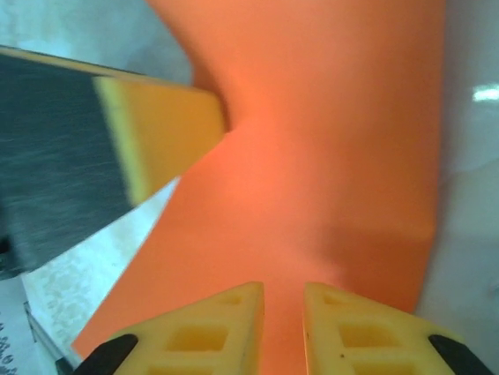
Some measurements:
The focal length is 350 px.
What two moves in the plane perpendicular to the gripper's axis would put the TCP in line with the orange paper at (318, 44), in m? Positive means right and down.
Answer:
[0.009, -0.062]
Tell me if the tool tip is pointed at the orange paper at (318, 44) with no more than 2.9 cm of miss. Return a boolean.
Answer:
False
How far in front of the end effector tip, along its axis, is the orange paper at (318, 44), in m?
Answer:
0.024
